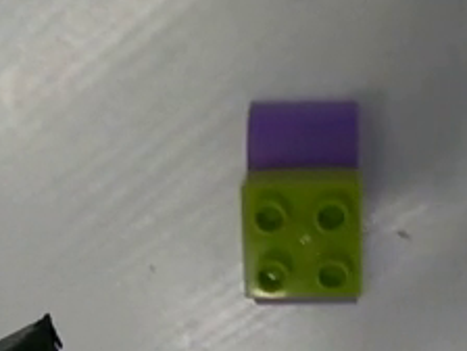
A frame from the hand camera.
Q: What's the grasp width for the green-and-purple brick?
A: It measures about 3.1 centimeters.
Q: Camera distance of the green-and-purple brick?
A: I'd estimate 21.4 centimeters.
